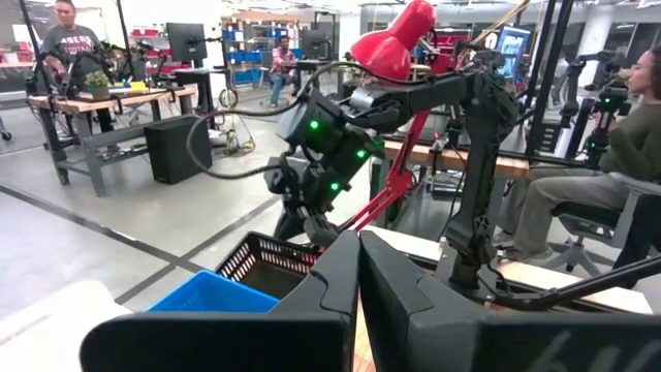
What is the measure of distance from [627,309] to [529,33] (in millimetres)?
3050

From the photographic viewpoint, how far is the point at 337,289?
66mm

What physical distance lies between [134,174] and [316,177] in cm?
393.9

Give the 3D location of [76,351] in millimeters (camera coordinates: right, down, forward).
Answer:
(-226, 144, 292)

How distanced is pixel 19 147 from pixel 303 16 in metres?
4.366

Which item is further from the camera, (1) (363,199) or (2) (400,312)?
(1) (363,199)

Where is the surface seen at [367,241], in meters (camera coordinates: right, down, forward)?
(0.010, 0.015, 0.095)

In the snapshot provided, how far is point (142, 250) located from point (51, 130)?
73.99 inches

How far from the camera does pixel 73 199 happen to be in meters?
3.059

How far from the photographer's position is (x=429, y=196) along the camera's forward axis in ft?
9.527

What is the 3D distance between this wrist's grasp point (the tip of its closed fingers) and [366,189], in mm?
3213

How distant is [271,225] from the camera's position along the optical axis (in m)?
2.738

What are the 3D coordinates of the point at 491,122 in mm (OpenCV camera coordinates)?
(241, -101, 507)

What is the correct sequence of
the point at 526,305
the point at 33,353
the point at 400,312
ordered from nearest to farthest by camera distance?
the point at 400,312, the point at 33,353, the point at 526,305

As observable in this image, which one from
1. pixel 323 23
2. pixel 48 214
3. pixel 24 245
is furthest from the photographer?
pixel 323 23

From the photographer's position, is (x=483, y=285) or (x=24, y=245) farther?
(x=24, y=245)

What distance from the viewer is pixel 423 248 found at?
2.899ft

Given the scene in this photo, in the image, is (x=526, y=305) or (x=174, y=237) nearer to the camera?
(x=526, y=305)

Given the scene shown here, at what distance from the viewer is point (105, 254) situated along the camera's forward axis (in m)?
2.310

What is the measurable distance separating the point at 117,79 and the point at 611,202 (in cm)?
428.2

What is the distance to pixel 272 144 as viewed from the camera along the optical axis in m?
4.706

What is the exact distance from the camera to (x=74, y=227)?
8.574 feet

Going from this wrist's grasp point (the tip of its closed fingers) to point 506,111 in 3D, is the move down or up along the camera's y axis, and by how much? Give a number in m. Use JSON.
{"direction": "up", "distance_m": 0.134}

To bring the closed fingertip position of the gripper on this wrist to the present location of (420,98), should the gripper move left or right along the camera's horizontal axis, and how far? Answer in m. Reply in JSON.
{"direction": "right", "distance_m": 0.109}

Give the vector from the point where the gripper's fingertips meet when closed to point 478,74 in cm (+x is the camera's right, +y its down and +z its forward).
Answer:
(19.9, -18.2, 36.7)

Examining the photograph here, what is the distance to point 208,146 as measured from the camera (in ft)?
12.360

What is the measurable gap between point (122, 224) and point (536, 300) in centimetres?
291.6
